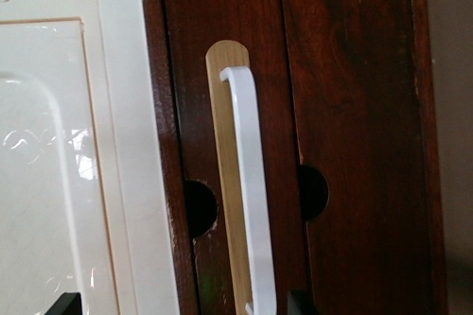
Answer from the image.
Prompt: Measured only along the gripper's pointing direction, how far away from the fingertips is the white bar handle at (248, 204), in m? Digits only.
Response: 0.054

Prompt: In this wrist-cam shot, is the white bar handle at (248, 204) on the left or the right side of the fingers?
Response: right

